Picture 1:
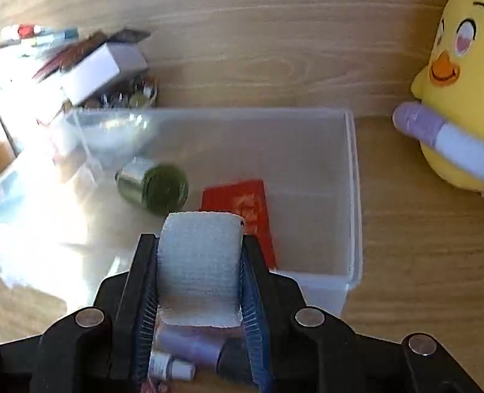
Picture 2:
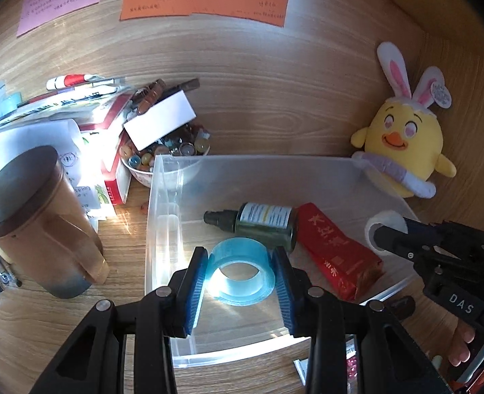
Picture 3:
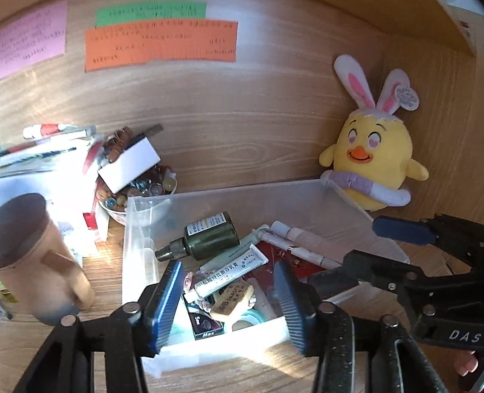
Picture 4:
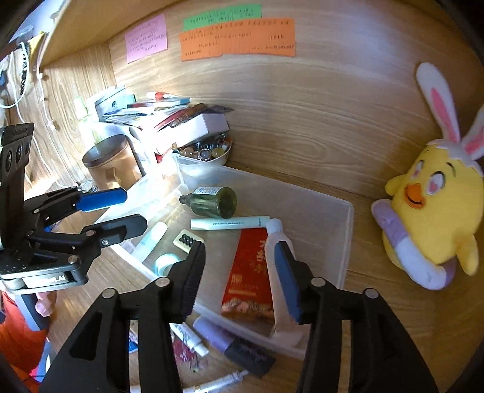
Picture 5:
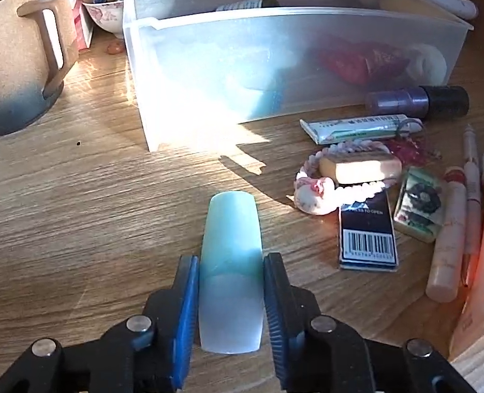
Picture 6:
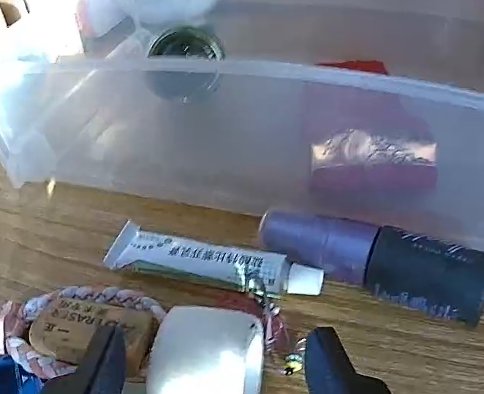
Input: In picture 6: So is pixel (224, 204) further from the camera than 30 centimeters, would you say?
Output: no
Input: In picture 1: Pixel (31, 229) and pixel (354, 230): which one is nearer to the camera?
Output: Pixel (354, 230), it seems.
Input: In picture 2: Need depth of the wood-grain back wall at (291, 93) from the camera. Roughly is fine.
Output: Looks like 28 centimeters.
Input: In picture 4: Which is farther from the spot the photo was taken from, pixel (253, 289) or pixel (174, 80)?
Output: Pixel (174, 80) is deeper.
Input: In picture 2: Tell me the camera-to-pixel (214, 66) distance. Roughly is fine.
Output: 23 centimeters from the camera.
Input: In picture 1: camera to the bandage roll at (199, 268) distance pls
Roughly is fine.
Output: The bandage roll at (199, 268) sits about 11 centimeters away.
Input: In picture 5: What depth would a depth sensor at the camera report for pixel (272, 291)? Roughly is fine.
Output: The depth is 10 centimeters.
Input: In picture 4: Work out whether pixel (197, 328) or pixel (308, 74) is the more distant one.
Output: Pixel (308, 74) is more distant.
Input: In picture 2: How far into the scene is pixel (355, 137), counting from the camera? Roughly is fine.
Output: I'd estimate 35 centimeters.
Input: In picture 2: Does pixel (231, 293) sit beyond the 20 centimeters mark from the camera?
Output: no
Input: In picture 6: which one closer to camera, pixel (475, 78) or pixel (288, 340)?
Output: Pixel (288, 340) is closer.
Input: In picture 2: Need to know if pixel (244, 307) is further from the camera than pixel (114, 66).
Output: no
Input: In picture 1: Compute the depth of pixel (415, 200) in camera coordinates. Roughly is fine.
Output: Depth: 30 centimeters.
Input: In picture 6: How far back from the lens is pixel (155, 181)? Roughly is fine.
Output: Around 20 centimeters.
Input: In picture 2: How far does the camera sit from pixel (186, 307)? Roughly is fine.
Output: 7 centimeters or so.
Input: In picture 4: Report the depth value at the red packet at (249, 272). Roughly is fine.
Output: About 19 centimeters.
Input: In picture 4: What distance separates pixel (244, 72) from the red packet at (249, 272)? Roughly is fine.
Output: They're about 29 centimeters apart.
